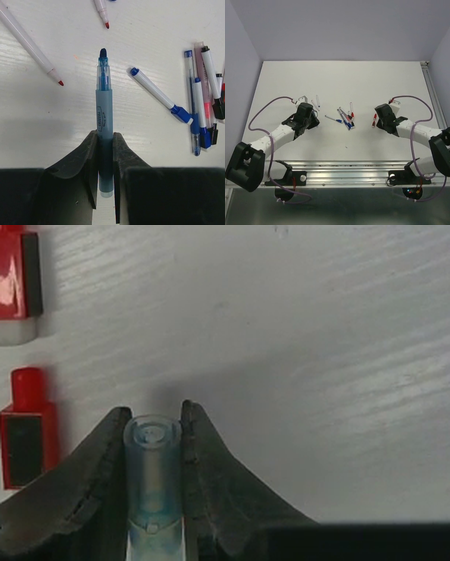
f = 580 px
What's the distance from my viewpoint to the point at (141, 303)?
Answer:
6.1 inches
is the point at (169, 555) further away than 10 inches from cam
Answer:
No
From where this photo was taken, how far away is the point at (365, 408)?
Answer:
6.3 inches
Let me know the depth of the point at (410, 332).
Answer:
6.1 inches
the point at (169, 381) further than 8 inches from cam
Answer:
No
Estimate the distance between the camera and the point at (249, 275).
Answer:
6.0 inches
Work out how far the point at (365, 408) is from the point at (249, 275).
Answer:
1.9 inches
Between the point at (141, 303) and the point at (98, 245), how far is it?
Answer:
0.8 inches
